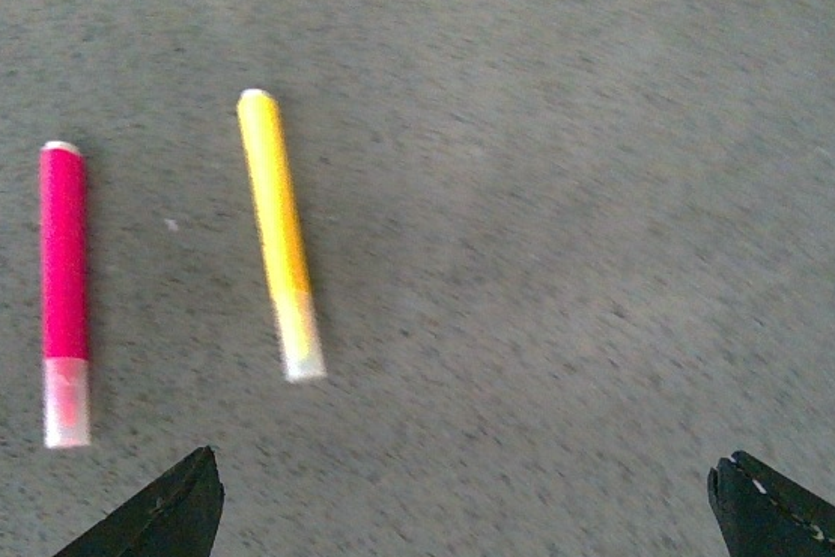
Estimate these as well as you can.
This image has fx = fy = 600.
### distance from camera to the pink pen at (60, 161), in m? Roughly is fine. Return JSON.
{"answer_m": 0.26}

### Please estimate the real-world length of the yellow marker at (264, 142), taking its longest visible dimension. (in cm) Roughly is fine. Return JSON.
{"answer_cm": 13}

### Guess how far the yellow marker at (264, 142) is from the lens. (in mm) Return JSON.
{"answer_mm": 262}

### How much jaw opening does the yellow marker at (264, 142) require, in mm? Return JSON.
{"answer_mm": 16}

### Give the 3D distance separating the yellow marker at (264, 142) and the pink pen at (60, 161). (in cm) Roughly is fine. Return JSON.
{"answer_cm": 9}

